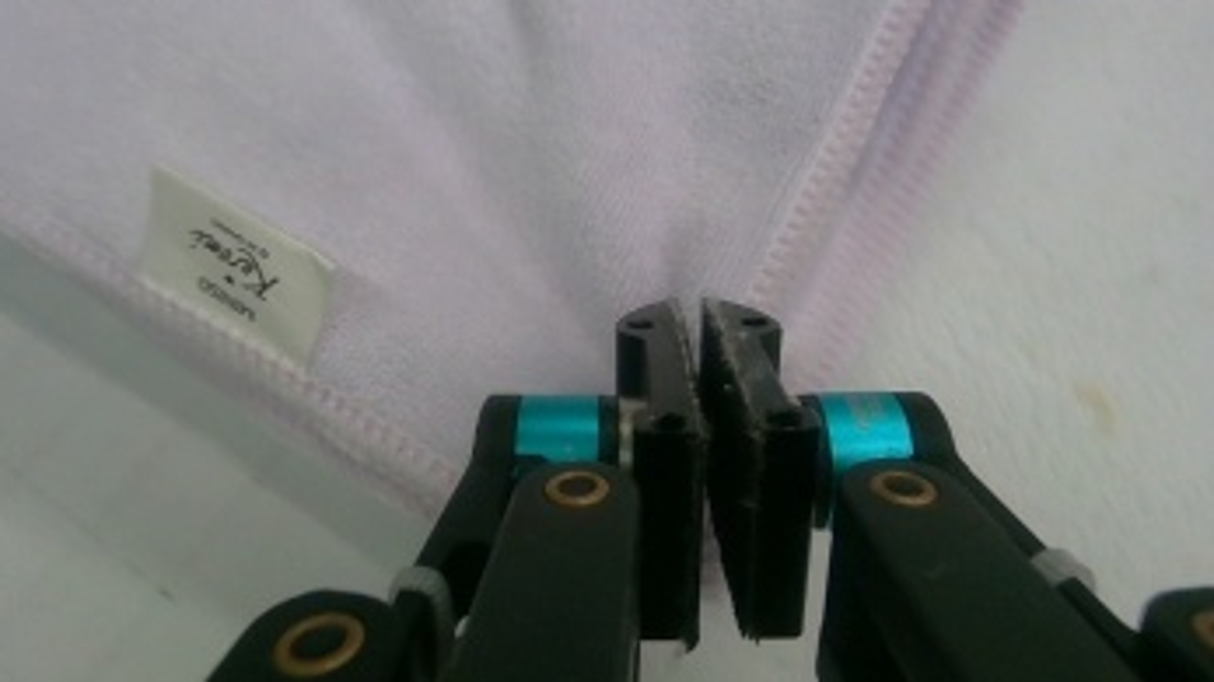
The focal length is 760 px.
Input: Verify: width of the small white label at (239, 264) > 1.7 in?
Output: No
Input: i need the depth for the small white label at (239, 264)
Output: 5.9 in
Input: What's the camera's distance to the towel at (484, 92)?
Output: 6.7 in
